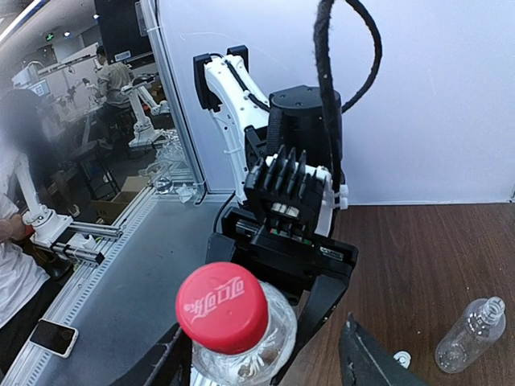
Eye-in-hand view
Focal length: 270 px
**To reach the red-capped bottle seen at (238, 321), does the labelled bottle seen at (481, 325) need to go left or right, judging by the image?**
Left.

**The labelled bottle seen at (481, 325) is fixed in place; which horizontal direction should the red cap seen at (220, 303) be shifted to reach it?**
Right.

**The red cap seen at (220, 303) is fixed. To meet it, should the labelled bottle seen at (481, 325) go farther from the camera or closer to the camera? Reply with one of those two words.**
Closer.

